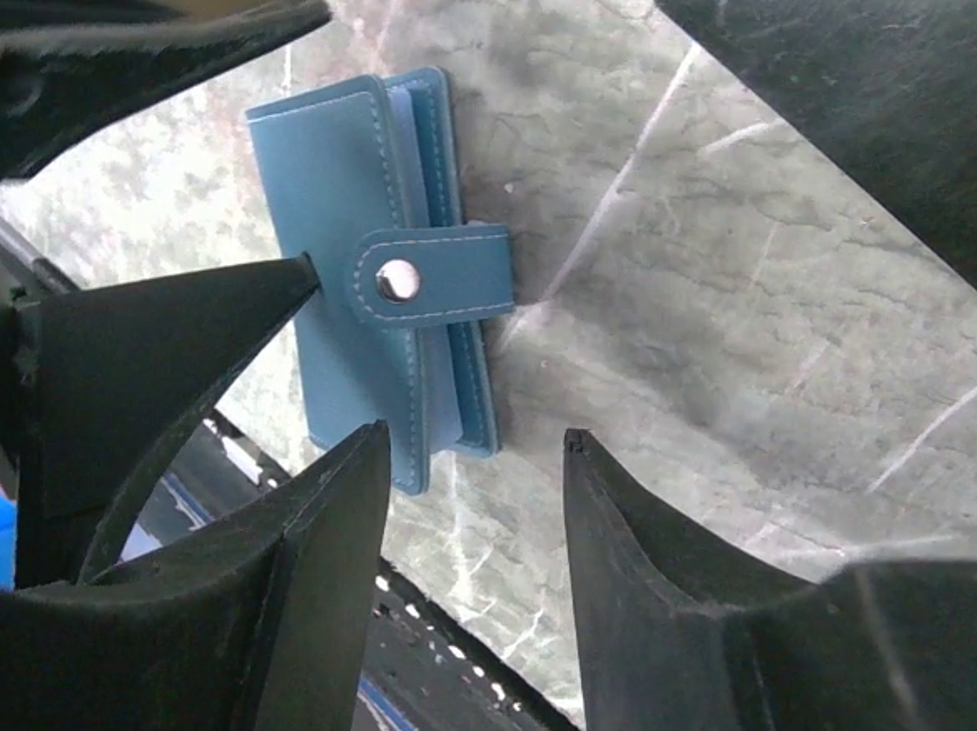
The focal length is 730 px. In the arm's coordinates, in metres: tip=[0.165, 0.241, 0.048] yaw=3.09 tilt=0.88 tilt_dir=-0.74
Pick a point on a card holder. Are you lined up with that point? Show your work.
Card holder: at (353, 141)
Going straight down, the gripper lands at: (586, 386)
Gap right in the image: about -0.055 m
Gap up in the image: about 0.055 m
Image right, in the arm's axes = (cos(yaw), sin(yaw)) = (cos(3.09), sin(3.09)) = (-0.999, 0.052)
Image up, in the arm's axes = (-sin(yaw), cos(yaw)) = (-0.052, -0.999)
Move = gap right * image right + gap up * image up = -0.055 * (-0.999, 0.052) + 0.055 * (-0.052, -0.999) = (0.052, -0.058) m
Goal = tip + move = (0.165, 0.241) + (0.052, -0.058) = (0.217, 0.183) m
Length of the move = sqrt(0.052^2 + (-0.058)^2) = 0.078 m
Lined up (within 0.02 m)? 0.078 >= 0.02, so no
